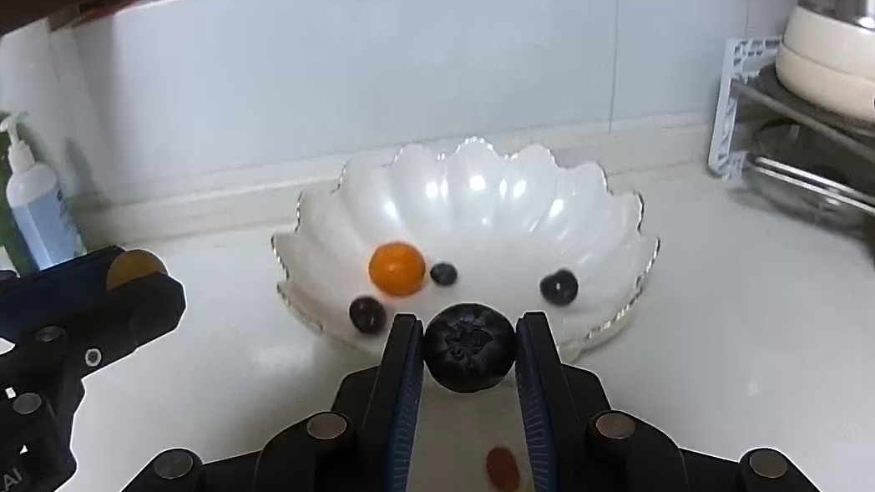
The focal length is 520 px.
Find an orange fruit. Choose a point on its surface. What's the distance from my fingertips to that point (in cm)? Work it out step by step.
Where the fingertips would meet: at (472, 331), depth ≈ 12.9 cm
Orange fruit: at (397, 267), depth ≈ 38.9 cm
Ahead = object depth − fingertip depth = 38.9 − 12.9 = 26.0 cm
Right of the fingertips ≈ -5.6 cm
Down from the fingertips ≈ 2.3 cm
Total distance = √(ahead² + right² + down²) = √(26.0² + (-5.6)² + 2.3²) = 26.7 cm
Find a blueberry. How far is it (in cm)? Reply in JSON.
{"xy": [467, 347], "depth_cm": 11.5}
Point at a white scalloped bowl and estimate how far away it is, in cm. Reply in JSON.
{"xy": [462, 192], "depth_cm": 48.9}
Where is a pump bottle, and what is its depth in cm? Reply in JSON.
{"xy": [36, 200], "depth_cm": 36.0}
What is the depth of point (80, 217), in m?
0.463
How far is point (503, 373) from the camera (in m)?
0.117
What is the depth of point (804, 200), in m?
0.509
